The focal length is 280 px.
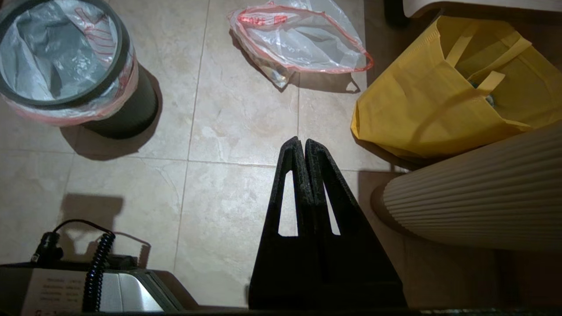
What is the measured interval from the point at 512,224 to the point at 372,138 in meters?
0.421

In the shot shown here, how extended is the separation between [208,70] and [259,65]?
152 mm

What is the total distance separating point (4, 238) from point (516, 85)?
1239 millimetres

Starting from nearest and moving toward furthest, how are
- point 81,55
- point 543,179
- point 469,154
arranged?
1. point 543,179
2. point 469,154
3. point 81,55

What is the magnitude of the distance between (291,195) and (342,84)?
390 millimetres

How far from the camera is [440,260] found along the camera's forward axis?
723 mm

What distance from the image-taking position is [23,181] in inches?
28.48

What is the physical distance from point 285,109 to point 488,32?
0.507m

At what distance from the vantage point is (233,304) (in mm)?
689

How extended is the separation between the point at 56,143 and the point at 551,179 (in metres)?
1.016

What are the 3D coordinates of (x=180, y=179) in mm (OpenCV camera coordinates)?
(-272, 55, 758)

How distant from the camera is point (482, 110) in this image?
487 millimetres

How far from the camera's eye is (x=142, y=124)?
0.757 m

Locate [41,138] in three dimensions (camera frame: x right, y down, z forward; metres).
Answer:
(-0.651, -0.057, 0.756)

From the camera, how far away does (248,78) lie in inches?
33.28

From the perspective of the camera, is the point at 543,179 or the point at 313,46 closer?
the point at 543,179

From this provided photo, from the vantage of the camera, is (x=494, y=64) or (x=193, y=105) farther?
(x=193, y=105)

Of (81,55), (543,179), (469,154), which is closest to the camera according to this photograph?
(543,179)

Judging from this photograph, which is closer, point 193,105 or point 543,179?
point 543,179

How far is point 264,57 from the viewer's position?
30.86 inches

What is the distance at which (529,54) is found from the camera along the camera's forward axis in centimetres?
54.1

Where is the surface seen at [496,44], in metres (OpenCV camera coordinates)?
(0.448, -0.238, 0.573)

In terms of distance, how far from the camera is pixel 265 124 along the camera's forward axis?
2.692 feet
